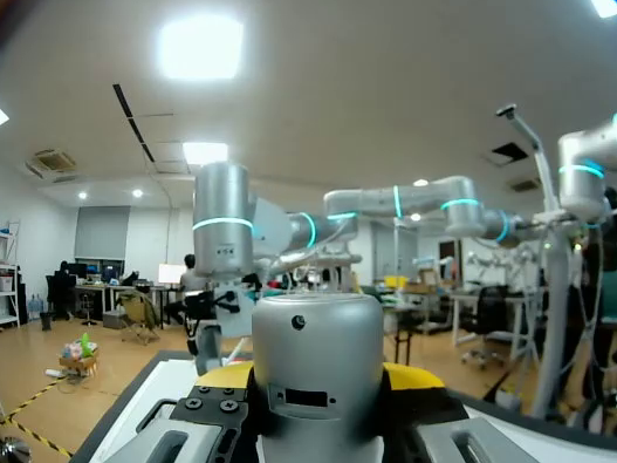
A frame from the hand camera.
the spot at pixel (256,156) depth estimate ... 331 cm
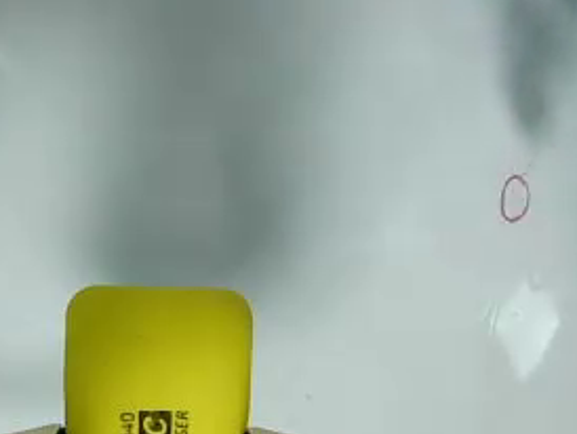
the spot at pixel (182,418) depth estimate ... 9 cm
